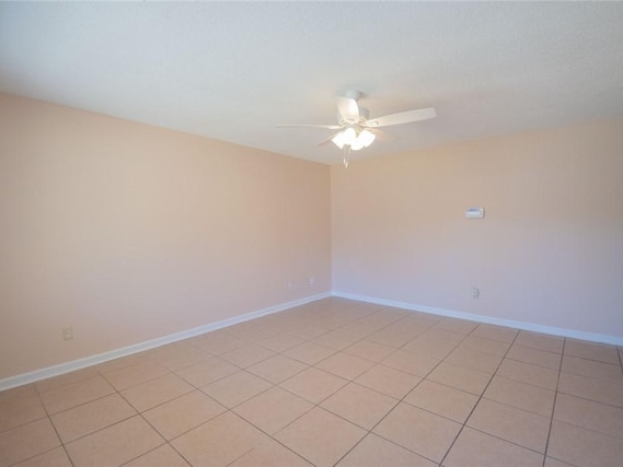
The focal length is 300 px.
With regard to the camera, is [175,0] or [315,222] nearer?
[175,0]

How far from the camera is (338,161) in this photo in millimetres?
5394

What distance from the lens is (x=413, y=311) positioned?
15.6 feet

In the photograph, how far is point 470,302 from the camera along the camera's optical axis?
4286mm

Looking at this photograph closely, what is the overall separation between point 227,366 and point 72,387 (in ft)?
4.20

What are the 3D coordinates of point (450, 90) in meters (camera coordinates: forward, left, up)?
(2.56, -1.17, 1.21)

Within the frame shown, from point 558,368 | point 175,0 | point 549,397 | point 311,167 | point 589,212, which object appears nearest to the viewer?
point 175,0

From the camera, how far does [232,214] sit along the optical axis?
422 cm

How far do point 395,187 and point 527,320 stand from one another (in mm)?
2553

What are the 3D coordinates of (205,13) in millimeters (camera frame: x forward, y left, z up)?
(1646, 576, 1193)

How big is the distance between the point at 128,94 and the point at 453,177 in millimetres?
4024

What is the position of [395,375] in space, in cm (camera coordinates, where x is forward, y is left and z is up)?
(277, -77, -130)

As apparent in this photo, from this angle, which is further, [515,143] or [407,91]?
[515,143]

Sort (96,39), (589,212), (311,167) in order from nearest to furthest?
(96,39)
(589,212)
(311,167)

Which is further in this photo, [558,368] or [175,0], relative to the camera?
[558,368]

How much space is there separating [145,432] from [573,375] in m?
3.53

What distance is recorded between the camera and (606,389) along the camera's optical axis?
2.47 metres

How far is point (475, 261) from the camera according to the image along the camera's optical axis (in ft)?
13.8

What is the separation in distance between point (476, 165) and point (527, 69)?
2032mm

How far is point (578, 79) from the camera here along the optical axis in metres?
2.39

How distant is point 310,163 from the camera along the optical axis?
538cm

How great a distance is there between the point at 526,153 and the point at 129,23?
4225 millimetres

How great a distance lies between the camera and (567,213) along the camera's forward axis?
11.7ft
